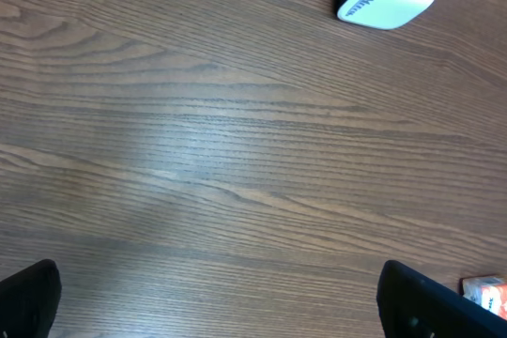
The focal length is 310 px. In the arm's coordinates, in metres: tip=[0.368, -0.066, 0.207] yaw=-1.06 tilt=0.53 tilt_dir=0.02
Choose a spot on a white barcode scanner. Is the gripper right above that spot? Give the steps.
White barcode scanner: at (382, 14)
Going straight down, the gripper lands at: (155, 204)
Error right in the picture ≈ 0.239 m
Error up in the picture ≈ 0.205 m
Picture right, in the arm's axes = (cos(yaw), sin(yaw)) = (cos(-1.06), sin(-1.06)) = (0.489, -0.872)
Picture up, in the arm's axes = (-sin(yaw), cos(yaw)) = (0.872, 0.489)
Move = error right · picture right + error up · picture up = 0.239 · (0.489, -0.872) + 0.205 · (0.872, 0.489) = (0.296, -0.108) m
Target = tip + move = (0.368, -0.066) + (0.296, -0.108) = (0.664, -0.174) m
Length of the move = √(0.296² + (-0.108)²) = 0.315 m
Lined up (within 0.02 m)? 0.315 ≥ 0.02, so no
